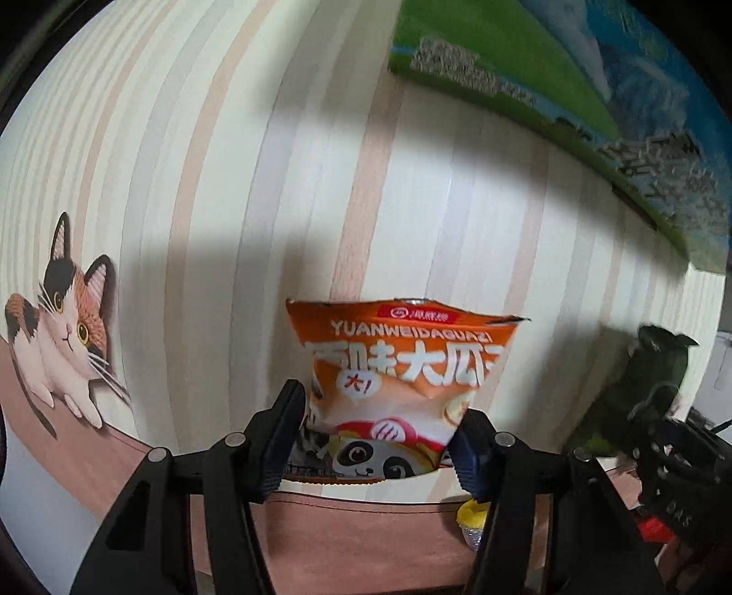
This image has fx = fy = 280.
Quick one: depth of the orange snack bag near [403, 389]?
~0.081 m
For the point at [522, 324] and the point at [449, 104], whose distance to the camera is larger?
The point at [522, 324]
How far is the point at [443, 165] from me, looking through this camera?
~0.102 m
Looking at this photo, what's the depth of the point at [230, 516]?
~0.046 m
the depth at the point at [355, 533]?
~0.150 m
